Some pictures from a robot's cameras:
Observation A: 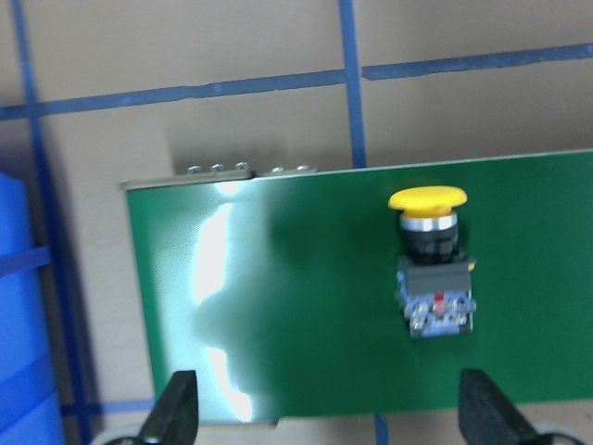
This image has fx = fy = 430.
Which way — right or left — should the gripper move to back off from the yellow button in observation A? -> left
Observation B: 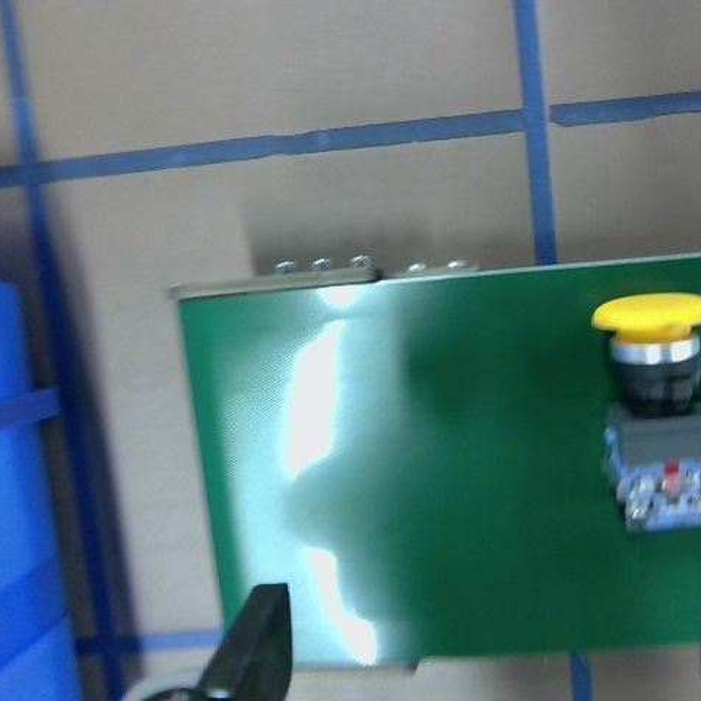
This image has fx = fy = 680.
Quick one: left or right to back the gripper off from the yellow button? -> left
